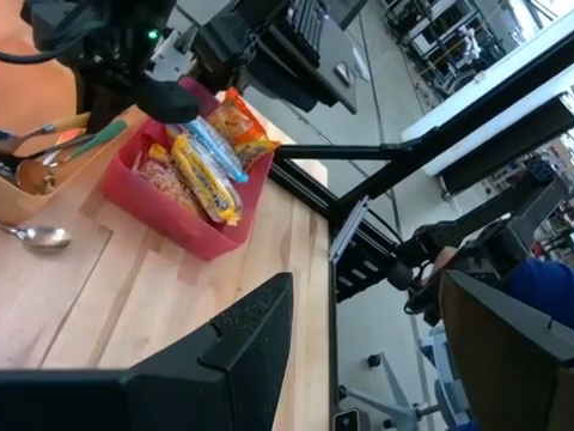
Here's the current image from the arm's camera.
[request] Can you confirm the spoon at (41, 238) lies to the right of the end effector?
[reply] no
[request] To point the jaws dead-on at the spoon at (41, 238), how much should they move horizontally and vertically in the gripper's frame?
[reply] left by 306 millimeters, then down by 95 millimeters
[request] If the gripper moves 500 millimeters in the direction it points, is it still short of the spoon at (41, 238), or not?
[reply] no
